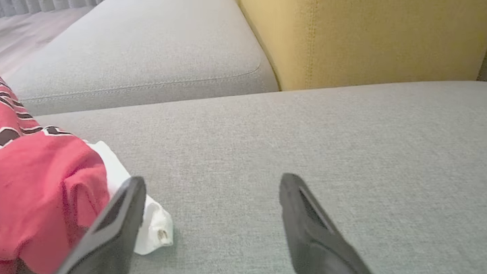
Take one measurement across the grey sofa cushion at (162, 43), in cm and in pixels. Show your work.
True span ≈ 49.0 cm
Endpoints: (33, 56), (252, 34)
Span in pixels = √((252 - 33)² + (56 - 34)²) = 220 px
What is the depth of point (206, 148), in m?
0.305
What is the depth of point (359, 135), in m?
0.307
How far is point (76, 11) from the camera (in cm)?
327.8
